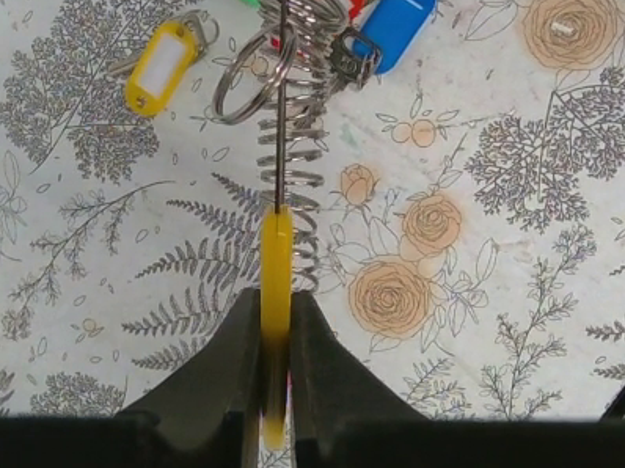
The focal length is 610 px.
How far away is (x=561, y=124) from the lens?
10.79 inches

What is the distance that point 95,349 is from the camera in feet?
1.06

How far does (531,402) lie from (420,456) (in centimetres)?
28.7

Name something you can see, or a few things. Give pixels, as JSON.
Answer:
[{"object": "thin wire keyring", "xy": [250, 87]}]

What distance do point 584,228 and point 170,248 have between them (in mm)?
197

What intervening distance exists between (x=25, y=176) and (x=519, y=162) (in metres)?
0.25

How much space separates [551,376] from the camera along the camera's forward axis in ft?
0.96

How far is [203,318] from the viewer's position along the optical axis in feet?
1.02

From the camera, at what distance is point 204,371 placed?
0.09 m

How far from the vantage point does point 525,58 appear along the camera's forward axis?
0.27 m

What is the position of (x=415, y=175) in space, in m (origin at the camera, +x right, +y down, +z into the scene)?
(0.048, -0.028, 0.286)

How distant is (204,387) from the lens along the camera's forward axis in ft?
0.28

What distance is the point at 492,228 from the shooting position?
285mm

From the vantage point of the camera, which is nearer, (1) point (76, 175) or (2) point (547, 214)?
(2) point (547, 214)

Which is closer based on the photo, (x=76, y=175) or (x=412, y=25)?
(x=412, y=25)

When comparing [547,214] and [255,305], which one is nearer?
[255,305]

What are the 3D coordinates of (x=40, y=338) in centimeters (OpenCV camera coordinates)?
(-14.8, 5.7, 32.7)

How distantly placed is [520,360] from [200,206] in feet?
0.56
